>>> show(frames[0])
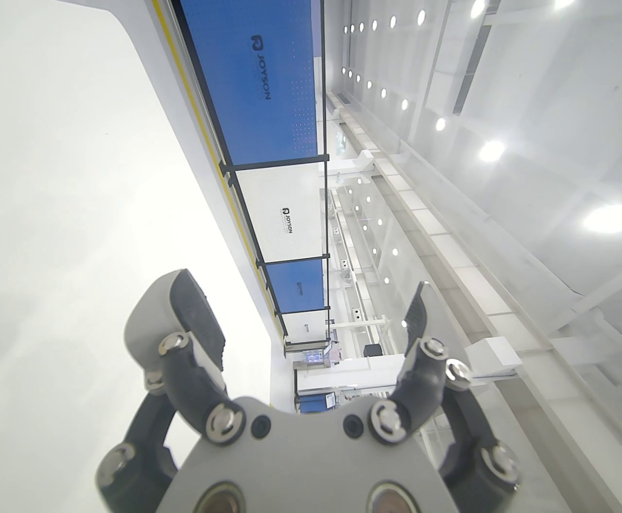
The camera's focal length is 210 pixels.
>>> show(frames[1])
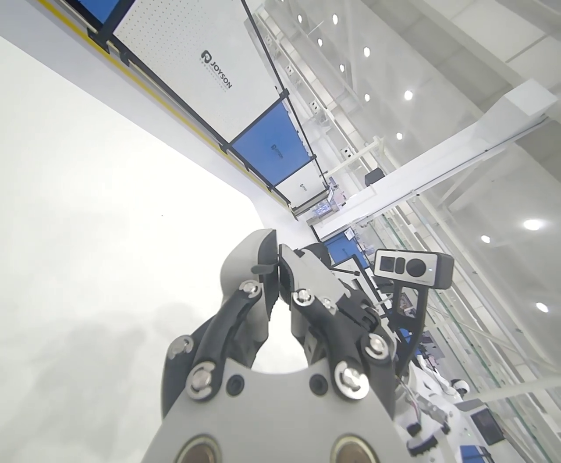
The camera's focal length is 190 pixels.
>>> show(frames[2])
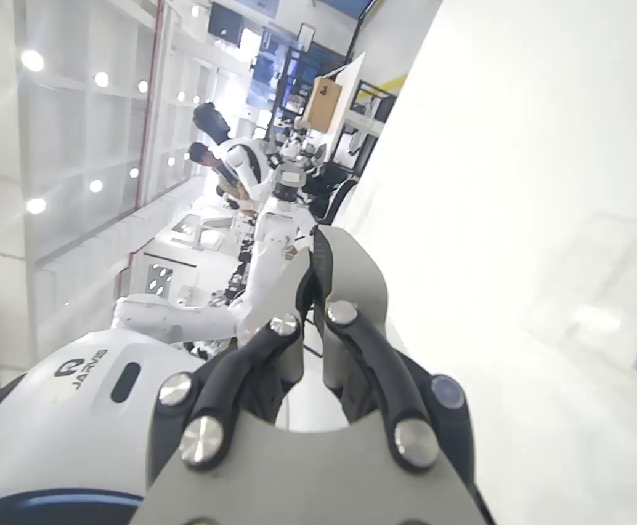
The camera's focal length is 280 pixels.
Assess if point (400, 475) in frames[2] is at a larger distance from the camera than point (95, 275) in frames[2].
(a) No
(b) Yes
a
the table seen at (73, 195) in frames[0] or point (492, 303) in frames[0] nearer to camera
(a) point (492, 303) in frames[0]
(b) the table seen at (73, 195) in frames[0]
b
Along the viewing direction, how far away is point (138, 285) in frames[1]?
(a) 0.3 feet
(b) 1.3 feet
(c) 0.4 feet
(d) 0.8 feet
d
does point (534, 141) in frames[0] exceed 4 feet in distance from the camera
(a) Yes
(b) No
a
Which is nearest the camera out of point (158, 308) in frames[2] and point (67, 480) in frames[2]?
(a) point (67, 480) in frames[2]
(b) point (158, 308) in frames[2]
a
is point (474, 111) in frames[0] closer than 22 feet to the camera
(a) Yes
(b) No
a
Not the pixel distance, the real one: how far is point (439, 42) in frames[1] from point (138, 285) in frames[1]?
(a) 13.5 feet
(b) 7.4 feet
a
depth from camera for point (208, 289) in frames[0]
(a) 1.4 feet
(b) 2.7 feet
a
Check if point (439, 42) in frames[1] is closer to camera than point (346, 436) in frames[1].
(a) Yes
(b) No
b
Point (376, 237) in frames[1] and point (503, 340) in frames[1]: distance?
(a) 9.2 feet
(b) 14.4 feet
a
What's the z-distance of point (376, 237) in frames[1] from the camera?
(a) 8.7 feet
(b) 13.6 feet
b
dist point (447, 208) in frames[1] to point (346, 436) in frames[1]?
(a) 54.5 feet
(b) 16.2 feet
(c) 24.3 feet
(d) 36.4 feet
b
